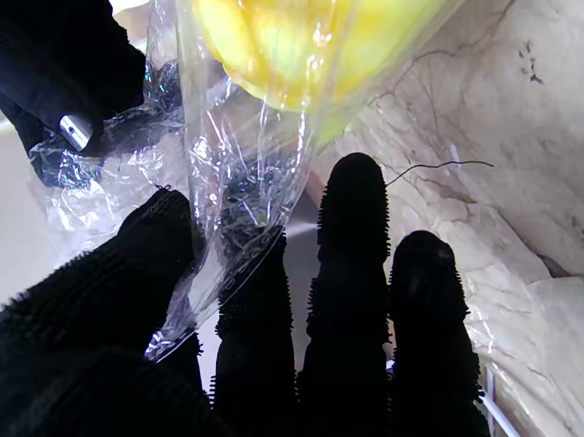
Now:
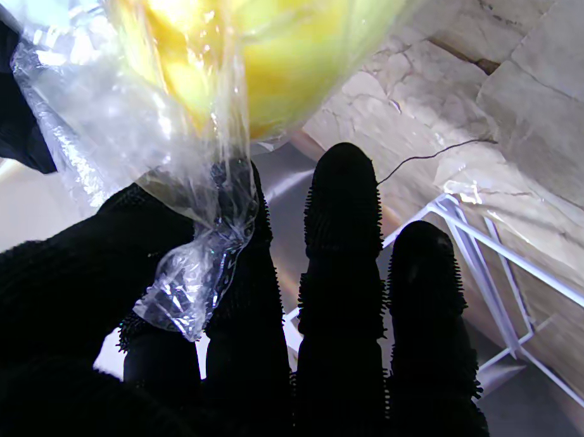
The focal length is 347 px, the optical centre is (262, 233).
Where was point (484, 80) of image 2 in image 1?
[546, 278]
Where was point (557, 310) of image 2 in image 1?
out of view
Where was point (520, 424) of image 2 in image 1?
out of view
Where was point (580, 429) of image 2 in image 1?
out of view
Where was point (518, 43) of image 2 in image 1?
out of view
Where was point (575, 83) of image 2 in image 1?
out of view
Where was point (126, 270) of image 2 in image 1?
on the gripper
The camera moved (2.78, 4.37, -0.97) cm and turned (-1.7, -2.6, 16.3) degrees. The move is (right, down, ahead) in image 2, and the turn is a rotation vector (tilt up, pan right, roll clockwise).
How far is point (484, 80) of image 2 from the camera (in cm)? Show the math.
Same point in image 1: (546, 278)
Lens distortion: small
With the camera's turn undone = (546, 278) rotated by (1.7, 2.6, -16.3) degrees = (573, 182)
Disparity in y = 182 − 80 = 102 px
Pixels from centre = 182 − 233 = -51 px
Depth = (focal length × move down − pixels from centre × move ahead) ÷ disparity = (347 × 4.37 − (-51) × (-0.97)) ÷ 102 = (1516.39 − 49.47) ÷ 102 = 1466.92 ÷ 102 = 14.4 cm
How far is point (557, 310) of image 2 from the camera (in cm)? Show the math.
Same point in image 1: out of view, so can't triangulate
Depth by eye ≈ 26.5 cm
